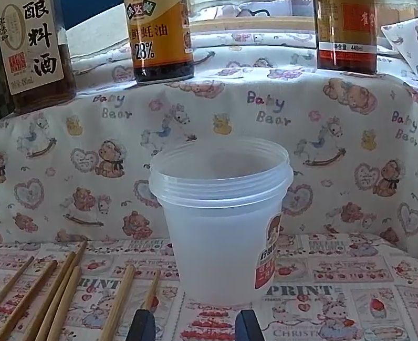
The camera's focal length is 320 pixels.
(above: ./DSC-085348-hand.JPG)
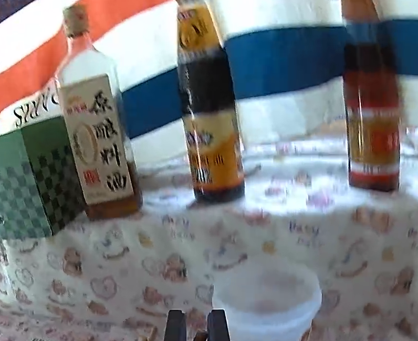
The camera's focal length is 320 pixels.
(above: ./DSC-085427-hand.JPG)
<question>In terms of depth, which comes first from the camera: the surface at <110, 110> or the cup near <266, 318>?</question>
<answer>The cup near <266, 318></answer>
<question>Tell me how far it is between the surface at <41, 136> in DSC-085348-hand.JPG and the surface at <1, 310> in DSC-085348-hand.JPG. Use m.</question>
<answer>Around 0.17m</answer>
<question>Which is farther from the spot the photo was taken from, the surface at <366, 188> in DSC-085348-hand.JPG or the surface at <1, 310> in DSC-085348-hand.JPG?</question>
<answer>The surface at <366, 188> in DSC-085348-hand.JPG</answer>
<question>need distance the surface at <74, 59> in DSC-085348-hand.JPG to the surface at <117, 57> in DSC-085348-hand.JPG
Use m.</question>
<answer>Around 0.05m</answer>
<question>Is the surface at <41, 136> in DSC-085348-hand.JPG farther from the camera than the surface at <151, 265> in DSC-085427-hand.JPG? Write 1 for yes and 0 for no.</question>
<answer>0</answer>
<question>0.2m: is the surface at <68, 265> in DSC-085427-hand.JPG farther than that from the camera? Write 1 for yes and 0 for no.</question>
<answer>1</answer>
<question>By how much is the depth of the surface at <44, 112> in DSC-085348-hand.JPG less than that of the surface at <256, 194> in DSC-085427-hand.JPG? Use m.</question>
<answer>0.10m</answer>
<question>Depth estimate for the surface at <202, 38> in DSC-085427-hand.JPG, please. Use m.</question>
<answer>Around 0.32m</answer>
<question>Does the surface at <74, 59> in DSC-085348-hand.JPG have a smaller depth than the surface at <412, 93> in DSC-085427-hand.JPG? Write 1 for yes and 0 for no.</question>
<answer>0</answer>
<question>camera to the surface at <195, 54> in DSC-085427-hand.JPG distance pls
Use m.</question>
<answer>Around 0.32m</answer>
